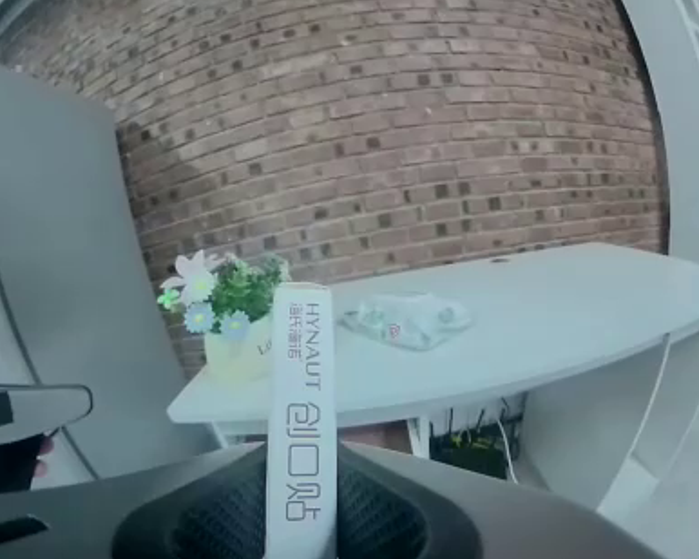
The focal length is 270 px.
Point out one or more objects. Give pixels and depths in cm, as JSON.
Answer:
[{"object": "box", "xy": [301, 456], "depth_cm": 8.6}]

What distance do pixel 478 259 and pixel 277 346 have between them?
89.9 cm

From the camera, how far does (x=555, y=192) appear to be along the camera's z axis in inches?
33.13

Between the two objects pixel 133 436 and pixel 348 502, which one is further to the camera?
pixel 133 436

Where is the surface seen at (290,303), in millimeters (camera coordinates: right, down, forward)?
(-23, 9, 107)

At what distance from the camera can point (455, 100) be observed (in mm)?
766

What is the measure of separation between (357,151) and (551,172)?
2.183 feet

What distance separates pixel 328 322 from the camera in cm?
10.6

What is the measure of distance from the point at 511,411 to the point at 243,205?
1163mm

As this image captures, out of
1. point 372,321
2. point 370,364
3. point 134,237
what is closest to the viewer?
point 370,364

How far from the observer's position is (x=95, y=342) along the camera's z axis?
481 millimetres

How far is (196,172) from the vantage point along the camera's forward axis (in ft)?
2.48

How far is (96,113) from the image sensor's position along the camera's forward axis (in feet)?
1.81

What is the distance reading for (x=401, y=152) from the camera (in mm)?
792

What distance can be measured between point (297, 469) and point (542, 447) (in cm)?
106.1

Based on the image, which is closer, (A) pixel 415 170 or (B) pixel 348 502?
(B) pixel 348 502

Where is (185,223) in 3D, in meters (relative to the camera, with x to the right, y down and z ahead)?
(-0.521, -0.191, 0.786)

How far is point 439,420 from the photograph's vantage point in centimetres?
92.6
